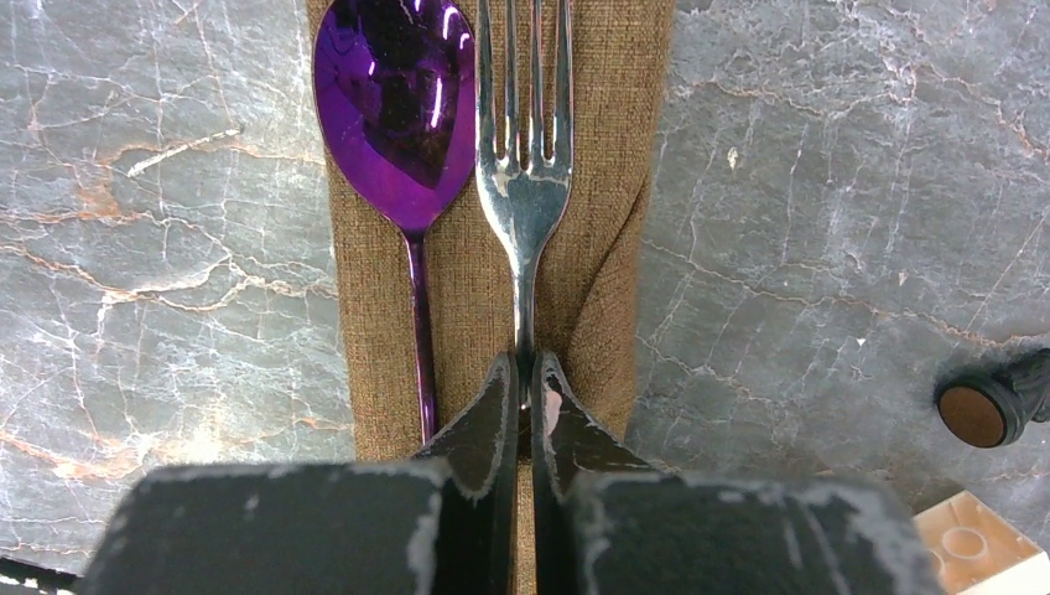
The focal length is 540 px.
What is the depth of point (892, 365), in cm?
18.4
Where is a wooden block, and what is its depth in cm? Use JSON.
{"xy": [989, 563], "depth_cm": 18.2}
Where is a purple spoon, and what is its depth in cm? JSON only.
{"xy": [395, 44], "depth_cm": 11.7}
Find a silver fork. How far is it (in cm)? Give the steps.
Pixel: (523, 189)
Opposite edges: (479, 191), (568, 191)
Apparent size = 568 - 479 = 89 px
Real size ≈ 2.1 cm
Distance from the camera = focal length × real size / apparent size = 540 × 2.1 / 89 = 12.7 cm
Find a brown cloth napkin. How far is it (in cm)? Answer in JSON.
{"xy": [622, 30], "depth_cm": 12.5}
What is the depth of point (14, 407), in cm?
16.6
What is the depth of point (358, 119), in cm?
12.1
